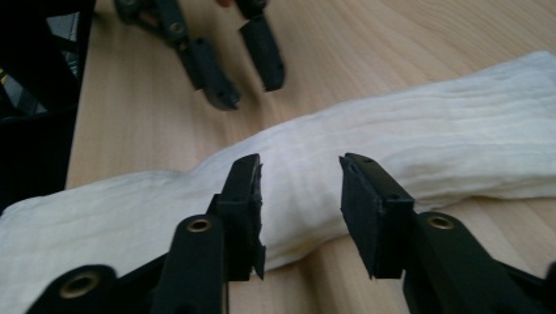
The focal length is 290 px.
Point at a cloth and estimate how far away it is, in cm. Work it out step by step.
Position in the image: (456, 134)
Edge pixels: (264, 131), (296, 258)
Apparent size = √((296 - 264)² + (258 - 131)²) = 131 px
True size ≈ 6.7 cm
Distance from the camera = focal length · true size / apparent size = 290 · 6.7 / 131 = 14.8 cm
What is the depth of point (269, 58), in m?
0.159
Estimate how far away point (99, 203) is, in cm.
14.0
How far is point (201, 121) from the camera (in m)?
0.183
